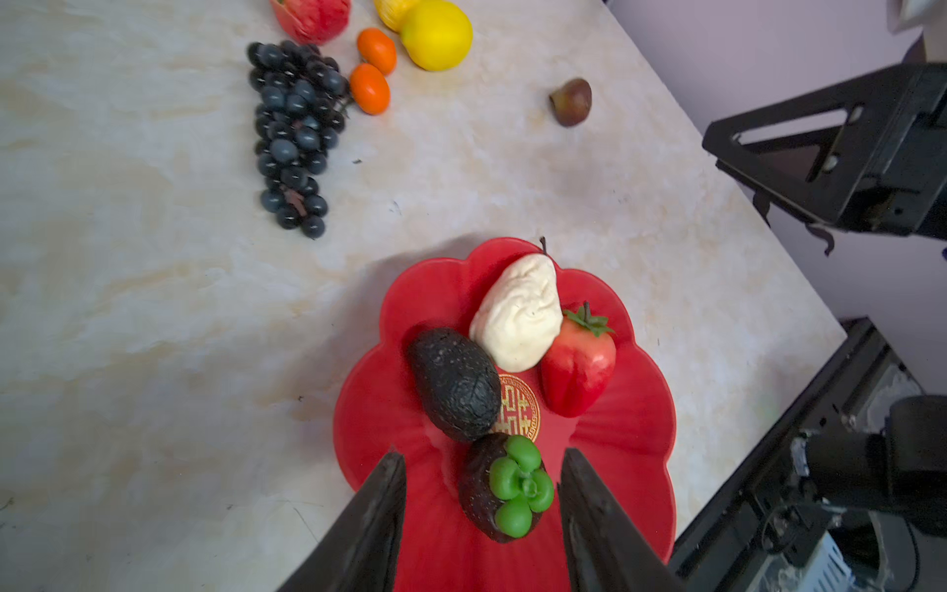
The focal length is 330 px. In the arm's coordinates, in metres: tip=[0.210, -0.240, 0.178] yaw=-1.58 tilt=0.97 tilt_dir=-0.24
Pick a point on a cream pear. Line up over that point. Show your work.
Cream pear: at (518, 313)
Spot straight below the gripper: (405, 465)
Offset right in the image ~ 0.064 m
Offset up in the image ~ 0.093 m
Image right, in the arm's axes = (cos(yaw), sin(yaw)) = (cos(-1.58), sin(-1.58)) = (-0.009, -1.000)
Image up, in the arm's axes = (-sin(yaw), cos(yaw)) = (1.000, -0.009)
Move = offset right * image right + offset up * image up = 0.064 * (-0.009, -1.000) + 0.093 * (1.000, -0.009) = (0.092, -0.065) m
Goal = tip + move = (0.210, -0.240) + (0.092, -0.065) = (0.302, -0.305) m
Length of the move = sqrt(0.092**2 + (-0.065)**2) = 0.113 m
Already lined up (within 0.02 m)? 0.113 >= 0.02, so no
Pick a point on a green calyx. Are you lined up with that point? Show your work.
Green calyx: at (504, 493)
Spot straight below the gripper: (405, 465)
Offset right in the image ~ 0.051 m
Offset up in the image ~ -0.014 m
Image right, in the arm's axes = (cos(yaw), sin(yaw)) = (cos(-1.58), sin(-1.58)) = (-0.009, -1.000)
Image up, in the arm's axes = (-sin(yaw), cos(yaw)) = (1.000, -0.009)
Move = offset right * image right + offset up * image up = 0.051 * (-0.009, -1.000) + (-0.014) * (1.000, -0.009) = (-0.014, -0.051) m
Goal = tip + move = (0.210, -0.240) + (-0.014, -0.051) = (0.196, -0.291) m
Length of the move = sqrt((-0.014)**2 + (-0.051)**2) = 0.053 m
Lined up (within 0.02 m)? 0.053 >= 0.02, so no
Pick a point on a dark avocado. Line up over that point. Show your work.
Dark avocado: at (455, 384)
Spot straight below the gripper: (405, 465)
Offset right in the image ~ 0.022 m
Offset up in the image ~ 0.044 m
Image right, in the arm's axes = (cos(yaw), sin(yaw)) = (cos(-1.58), sin(-1.58)) = (-0.009, -1.000)
Image up, in the arm's axes = (-sin(yaw), cos(yaw)) = (1.000, -0.009)
Move = offset right * image right + offset up * image up = 0.022 * (-0.009, -1.000) + 0.044 * (1.000, -0.009) = (0.044, -0.022) m
Goal = tip + move = (0.210, -0.240) + (0.044, -0.022) = (0.254, -0.262) m
Length of the move = sqrt(0.044**2 + (-0.022)**2) = 0.049 m
Already lined up (within 0.02 m)? 0.049 >= 0.02, so no
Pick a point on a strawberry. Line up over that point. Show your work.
Strawberry: at (579, 369)
Spot straight below the gripper: (405, 465)
Offset right in the image ~ 0.121 m
Offset up in the image ~ 0.061 m
Image right, in the arm's axes = (cos(yaw), sin(yaw)) = (cos(-1.58), sin(-1.58)) = (-0.009, -1.000)
Image up, in the arm's axes = (-sin(yaw), cos(yaw)) = (1.000, -0.009)
Move = offset right * image right + offset up * image up = 0.121 * (-0.009, -1.000) + 0.061 * (1.000, -0.009) = (0.060, -0.122) m
Goal = tip + move = (0.210, -0.240) + (0.060, -0.122) = (0.270, -0.362) m
Length of the move = sqrt(0.060**2 + (-0.122)**2) = 0.136 m
Already lined up (within 0.02 m)? 0.136 >= 0.02, so no
